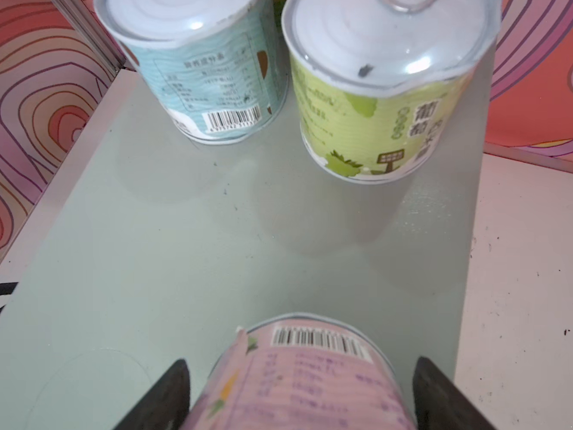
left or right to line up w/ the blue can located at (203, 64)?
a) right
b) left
b)
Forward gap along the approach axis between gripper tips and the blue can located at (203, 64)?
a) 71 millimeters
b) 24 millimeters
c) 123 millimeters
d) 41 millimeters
a)
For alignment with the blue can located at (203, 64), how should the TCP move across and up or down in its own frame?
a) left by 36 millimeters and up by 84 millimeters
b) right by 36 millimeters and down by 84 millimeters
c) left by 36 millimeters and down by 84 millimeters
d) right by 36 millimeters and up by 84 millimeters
a)
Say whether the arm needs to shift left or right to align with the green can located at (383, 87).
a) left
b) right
b)
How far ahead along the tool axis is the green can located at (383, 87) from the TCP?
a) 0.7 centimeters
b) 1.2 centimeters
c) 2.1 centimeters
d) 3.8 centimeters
d)
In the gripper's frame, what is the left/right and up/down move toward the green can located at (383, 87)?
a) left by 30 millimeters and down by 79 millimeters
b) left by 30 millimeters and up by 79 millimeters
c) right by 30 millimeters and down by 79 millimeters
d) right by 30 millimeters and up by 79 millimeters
d)
